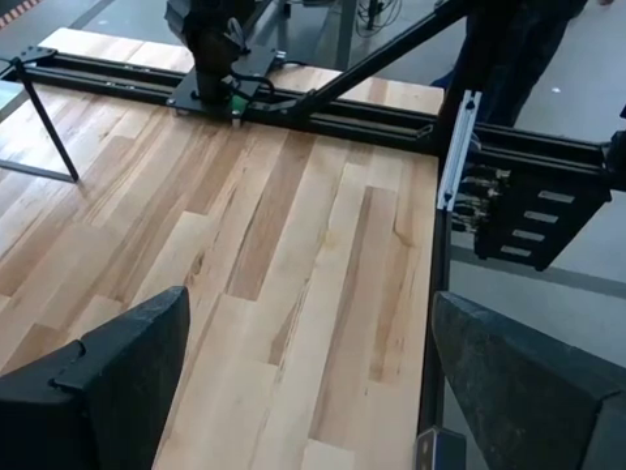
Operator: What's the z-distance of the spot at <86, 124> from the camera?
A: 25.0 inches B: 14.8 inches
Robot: A
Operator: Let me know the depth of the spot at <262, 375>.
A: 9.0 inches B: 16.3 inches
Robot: B
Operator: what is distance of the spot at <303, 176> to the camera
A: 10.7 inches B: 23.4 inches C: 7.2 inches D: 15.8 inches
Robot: B
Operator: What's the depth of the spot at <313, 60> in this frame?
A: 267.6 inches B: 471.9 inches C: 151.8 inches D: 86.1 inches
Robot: D
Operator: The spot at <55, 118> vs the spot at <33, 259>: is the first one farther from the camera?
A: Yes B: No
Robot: A
